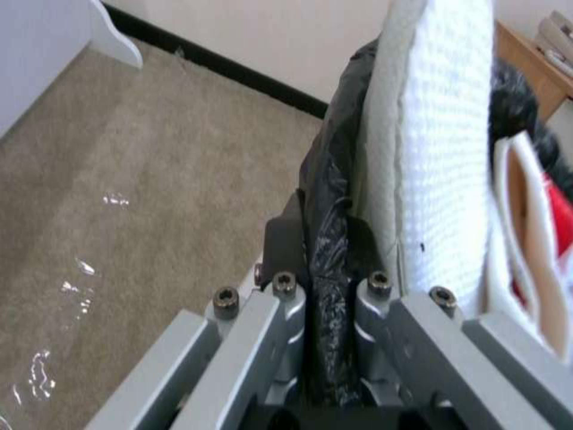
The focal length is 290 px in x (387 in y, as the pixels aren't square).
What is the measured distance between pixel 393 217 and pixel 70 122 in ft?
2.554

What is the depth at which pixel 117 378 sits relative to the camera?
0.439 m

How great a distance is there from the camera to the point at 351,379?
0.300 feet

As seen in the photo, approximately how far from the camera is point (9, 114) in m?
0.565

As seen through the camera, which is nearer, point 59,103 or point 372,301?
point 372,301

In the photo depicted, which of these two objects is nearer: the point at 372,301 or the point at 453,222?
the point at 372,301

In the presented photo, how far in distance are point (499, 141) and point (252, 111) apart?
0.850 metres

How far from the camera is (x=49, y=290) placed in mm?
466

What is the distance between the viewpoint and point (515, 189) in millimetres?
132

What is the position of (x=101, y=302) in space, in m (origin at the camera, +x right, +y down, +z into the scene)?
(-0.311, 0.112, 0.485)

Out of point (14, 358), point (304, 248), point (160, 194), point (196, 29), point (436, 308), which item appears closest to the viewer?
point (436, 308)

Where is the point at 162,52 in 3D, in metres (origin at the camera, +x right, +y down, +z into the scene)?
(-0.397, -0.382, 0.920)

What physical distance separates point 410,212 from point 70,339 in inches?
20.75

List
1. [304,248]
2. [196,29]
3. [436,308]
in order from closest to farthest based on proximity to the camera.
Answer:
[436,308] → [304,248] → [196,29]

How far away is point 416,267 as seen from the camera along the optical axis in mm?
110

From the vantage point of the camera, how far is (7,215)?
502 mm

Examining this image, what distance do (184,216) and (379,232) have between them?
58.6 centimetres

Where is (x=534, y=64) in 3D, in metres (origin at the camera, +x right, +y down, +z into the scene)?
(0.617, -0.278, 0.724)

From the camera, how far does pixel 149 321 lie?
49.9 cm

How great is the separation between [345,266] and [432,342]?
35 mm

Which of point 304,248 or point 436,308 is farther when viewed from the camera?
point 304,248

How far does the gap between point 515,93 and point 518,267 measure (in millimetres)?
62

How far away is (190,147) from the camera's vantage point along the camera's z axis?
0.752 meters
